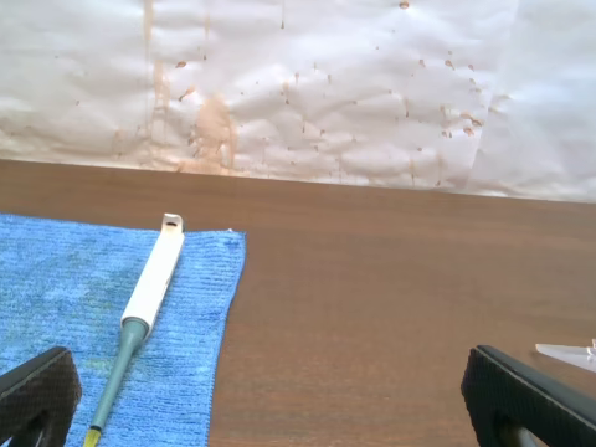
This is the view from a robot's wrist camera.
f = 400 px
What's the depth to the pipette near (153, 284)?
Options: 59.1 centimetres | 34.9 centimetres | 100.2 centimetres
34.9 centimetres
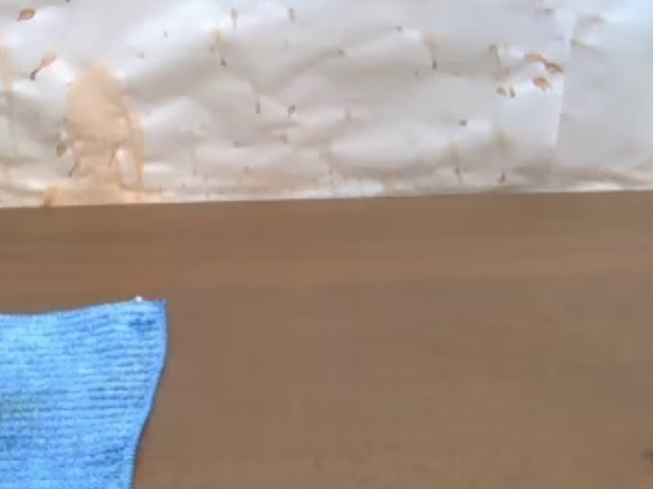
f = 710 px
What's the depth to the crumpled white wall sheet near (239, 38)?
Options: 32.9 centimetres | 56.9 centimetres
56.9 centimetres
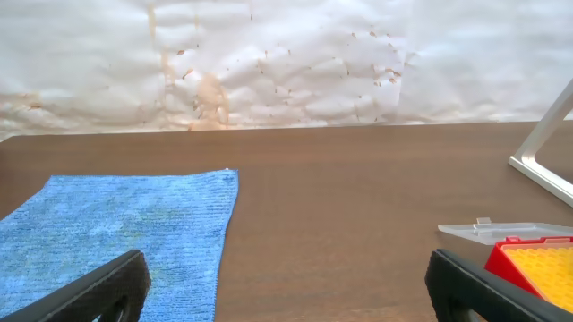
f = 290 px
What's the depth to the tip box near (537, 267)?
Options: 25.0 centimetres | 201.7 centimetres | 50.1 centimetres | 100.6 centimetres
25.0 centimetres
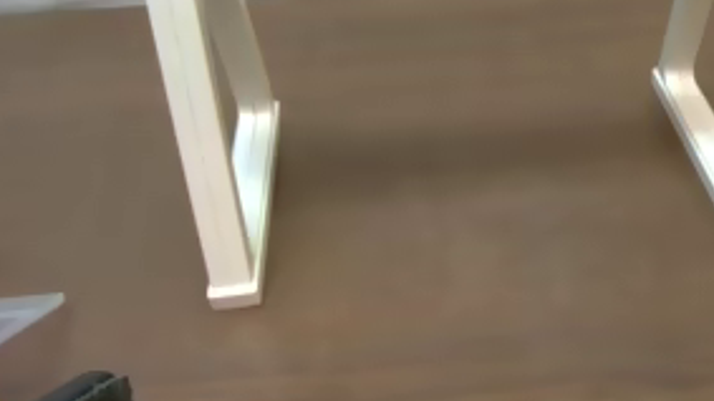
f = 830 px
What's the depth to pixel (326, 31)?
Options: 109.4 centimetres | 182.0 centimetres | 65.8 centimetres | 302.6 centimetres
65.8 centimetres
